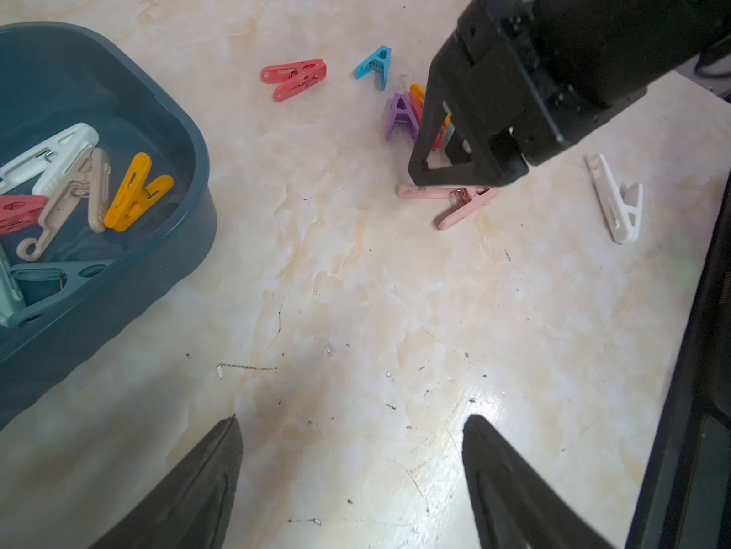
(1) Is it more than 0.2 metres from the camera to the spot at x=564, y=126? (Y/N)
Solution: N
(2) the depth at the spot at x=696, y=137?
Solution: 0.335 metres
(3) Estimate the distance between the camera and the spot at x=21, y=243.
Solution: 0.171 metres
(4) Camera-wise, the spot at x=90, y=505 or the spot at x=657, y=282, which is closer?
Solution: the spot at x=90, y=505
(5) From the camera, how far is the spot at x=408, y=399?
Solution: 0.193 metres
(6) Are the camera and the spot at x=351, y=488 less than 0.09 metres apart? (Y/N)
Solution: N
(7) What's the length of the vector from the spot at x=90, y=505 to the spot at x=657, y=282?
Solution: 0.398 metres
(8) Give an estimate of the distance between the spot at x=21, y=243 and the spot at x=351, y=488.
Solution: 0.237 metres
